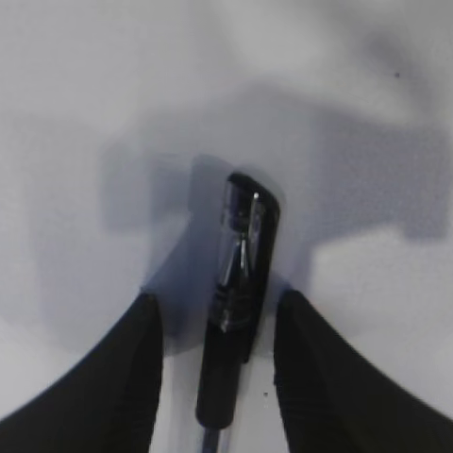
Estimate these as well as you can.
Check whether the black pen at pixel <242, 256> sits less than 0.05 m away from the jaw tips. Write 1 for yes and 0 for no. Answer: 1
